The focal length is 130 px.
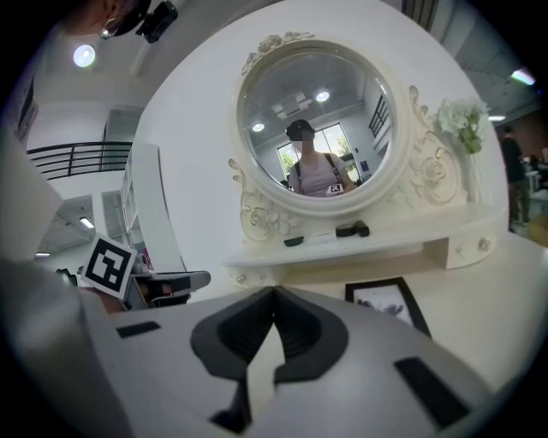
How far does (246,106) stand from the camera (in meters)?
0.378

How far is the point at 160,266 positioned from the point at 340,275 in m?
1.206

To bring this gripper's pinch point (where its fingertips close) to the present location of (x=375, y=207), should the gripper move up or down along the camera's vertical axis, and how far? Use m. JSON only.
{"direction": "up", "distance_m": 0.083}

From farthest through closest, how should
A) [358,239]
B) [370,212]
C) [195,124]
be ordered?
[195,124] > [370,212] > [358,239]

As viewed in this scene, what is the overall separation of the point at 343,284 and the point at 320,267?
10.3cm

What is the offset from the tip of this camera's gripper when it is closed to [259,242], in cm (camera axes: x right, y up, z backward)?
(-5.1, -2.5, -32.6)

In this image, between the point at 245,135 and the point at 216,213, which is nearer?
the point at 245,135

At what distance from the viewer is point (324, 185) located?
0.326 metres

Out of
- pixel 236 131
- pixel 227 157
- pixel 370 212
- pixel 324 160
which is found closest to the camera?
pixel 370 212

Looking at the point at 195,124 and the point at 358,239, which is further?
the point at 195,124

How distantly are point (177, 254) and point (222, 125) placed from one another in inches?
40.40

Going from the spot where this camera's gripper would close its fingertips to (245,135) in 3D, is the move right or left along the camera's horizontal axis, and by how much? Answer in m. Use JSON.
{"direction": "left", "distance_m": 0.102}

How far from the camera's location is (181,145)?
0.650 metres

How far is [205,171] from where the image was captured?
1.851 ft

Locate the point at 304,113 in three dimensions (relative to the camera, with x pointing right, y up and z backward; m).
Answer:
(0.084, 0.328, -0.326)

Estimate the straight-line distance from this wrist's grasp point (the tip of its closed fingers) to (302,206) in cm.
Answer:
25.8

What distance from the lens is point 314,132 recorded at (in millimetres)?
326

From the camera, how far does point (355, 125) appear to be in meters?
0.271

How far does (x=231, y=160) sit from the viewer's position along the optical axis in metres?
0.410

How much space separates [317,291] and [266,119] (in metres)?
0.529

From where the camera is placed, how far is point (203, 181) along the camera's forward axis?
0.580 m

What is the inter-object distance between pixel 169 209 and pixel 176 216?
0.487 ft

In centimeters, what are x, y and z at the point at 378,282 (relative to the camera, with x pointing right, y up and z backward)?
(19.3, -11.9, -19.3)

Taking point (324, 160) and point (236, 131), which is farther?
point (236, 131)

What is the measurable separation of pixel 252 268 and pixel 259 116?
0.491m

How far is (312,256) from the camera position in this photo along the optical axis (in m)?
0.246

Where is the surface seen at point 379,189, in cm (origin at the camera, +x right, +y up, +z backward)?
(23.4, 6.9, -24.5)
